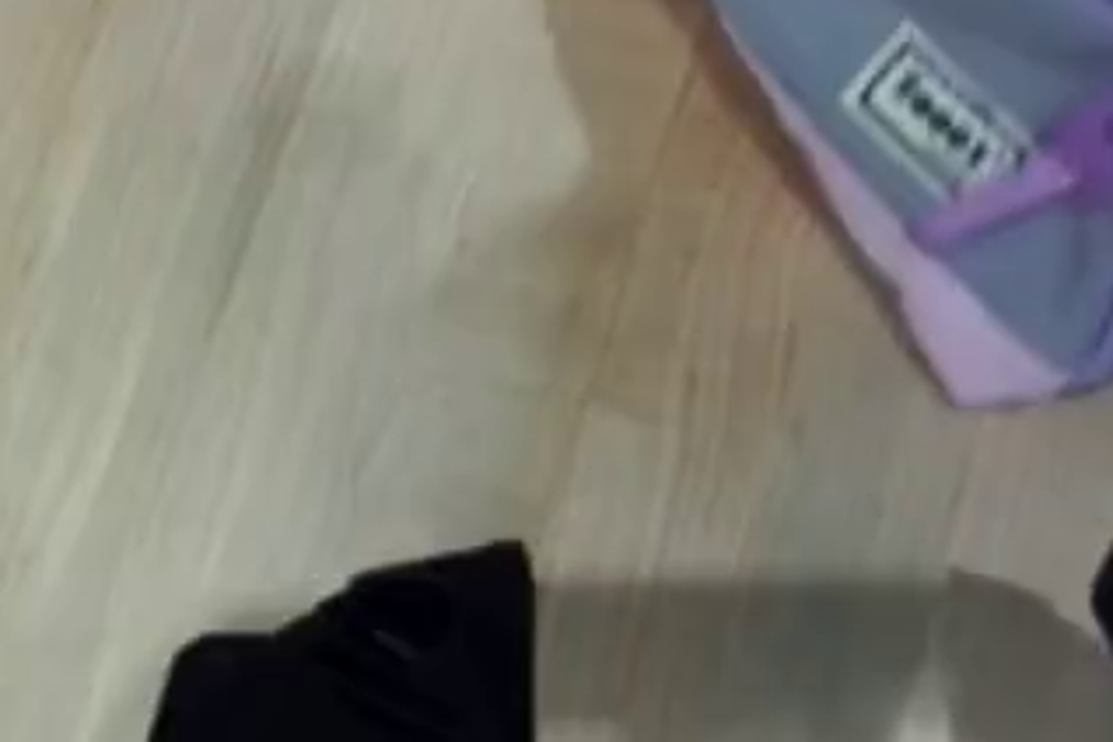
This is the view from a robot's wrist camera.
> Before I pick it up, is the label at (922, 106) wider than 32 millimetres?
no
> Please tell me how long the label at (922, 106) is. (in mm) Just the number.
34
> What's the camera depth reading for the bag at (999, 5)? (in mm) Just the number.
235
> So how far is the label at (922, 106) from the bag at (999, 5)? (in mm) Just the number.
27
